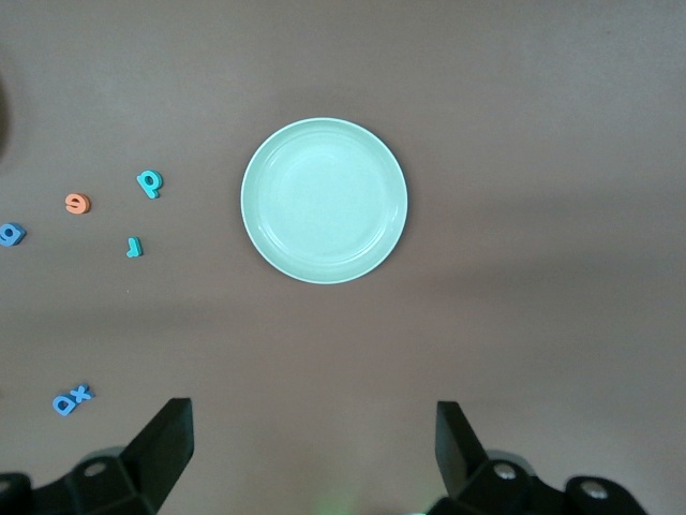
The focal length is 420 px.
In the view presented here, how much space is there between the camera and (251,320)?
1.861 ft

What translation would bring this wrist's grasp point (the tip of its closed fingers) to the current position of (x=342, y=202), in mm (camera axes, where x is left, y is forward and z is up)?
(-7, 350, 130)

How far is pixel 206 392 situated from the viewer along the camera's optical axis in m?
0.604

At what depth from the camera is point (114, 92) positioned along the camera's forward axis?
0.487 metres

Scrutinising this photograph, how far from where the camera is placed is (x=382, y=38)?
46.3 cm

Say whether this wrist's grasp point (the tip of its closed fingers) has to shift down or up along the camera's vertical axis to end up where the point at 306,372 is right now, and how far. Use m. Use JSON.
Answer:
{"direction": "down", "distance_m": 0.101}

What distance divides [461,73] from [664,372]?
0.495m

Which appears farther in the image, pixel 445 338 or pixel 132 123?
pixel 445 338

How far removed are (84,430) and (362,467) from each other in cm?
43.2

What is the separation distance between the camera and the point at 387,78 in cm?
47.5

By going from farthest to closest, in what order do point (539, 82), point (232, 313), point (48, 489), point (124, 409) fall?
point (124, 409)
point (232, 313)
point (539, 82)
point (48, 489)

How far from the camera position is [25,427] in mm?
632

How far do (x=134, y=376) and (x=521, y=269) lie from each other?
1.841 feet

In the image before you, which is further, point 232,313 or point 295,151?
point 232,313

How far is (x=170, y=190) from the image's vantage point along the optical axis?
0.518m

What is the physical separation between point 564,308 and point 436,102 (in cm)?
31.7

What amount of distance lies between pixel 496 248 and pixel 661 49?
280 millimetres

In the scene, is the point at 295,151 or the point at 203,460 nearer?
the point at 295,151

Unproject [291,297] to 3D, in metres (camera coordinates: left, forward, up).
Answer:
(0.073, 0.556, -0.051)

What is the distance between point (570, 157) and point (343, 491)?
0.582 m

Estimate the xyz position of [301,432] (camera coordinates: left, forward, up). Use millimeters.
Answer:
(66, 619, -260)

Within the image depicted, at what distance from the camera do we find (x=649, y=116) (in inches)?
18.85

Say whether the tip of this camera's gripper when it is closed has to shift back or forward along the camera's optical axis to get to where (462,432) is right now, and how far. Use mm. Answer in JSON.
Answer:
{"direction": "back", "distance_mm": 41}

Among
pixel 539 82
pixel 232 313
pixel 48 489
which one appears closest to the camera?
pixel 48 489

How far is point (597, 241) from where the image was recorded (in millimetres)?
523

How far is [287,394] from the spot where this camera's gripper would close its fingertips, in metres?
0.462

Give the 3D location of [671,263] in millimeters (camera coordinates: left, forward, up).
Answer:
(-419, 528, -5)
